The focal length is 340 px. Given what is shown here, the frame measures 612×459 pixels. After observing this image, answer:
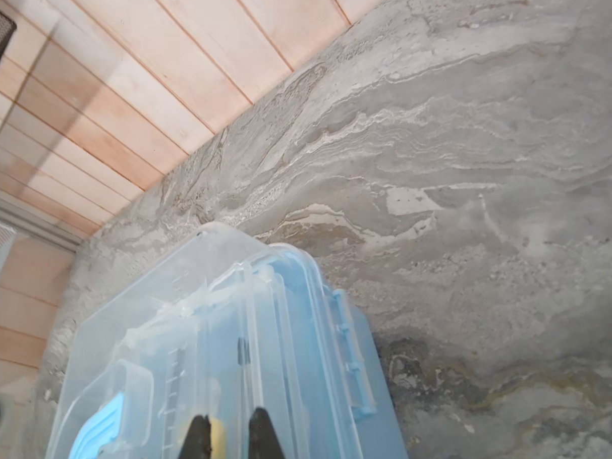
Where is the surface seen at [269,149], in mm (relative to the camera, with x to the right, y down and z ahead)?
(-44, -81, 371)

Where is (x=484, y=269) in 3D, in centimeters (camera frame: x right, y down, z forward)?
(8.8, 2.0, 20.4)

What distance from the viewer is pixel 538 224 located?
0.661 ft

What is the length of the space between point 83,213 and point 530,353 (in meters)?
0.746

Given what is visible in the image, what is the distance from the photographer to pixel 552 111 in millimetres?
223

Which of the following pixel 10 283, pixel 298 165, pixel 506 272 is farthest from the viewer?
pixel 10 283

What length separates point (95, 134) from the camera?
0.496 m

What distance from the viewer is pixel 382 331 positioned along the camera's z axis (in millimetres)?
217

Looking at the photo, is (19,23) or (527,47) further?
(19,23)

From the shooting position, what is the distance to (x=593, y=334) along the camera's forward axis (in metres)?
0.172

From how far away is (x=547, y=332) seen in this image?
17.9 cm

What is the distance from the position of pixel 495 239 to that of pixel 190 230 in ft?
1.001

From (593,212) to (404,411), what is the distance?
4.85 inches

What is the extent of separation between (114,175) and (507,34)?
566 millimetres

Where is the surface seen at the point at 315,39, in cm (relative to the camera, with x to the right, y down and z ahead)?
(0.5, -20.9, 42.0)

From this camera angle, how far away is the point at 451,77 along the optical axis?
27.2cm

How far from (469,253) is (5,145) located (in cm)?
69.3

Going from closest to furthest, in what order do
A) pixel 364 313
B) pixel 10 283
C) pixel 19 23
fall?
pixel 364 313 → pixel 19 23 → pixel 10 283

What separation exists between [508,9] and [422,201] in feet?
0.445

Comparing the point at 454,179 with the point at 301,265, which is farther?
the point at 454,179

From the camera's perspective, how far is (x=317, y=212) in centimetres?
28.9

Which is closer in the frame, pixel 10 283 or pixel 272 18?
pixel 272 18

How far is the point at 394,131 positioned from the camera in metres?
0.280
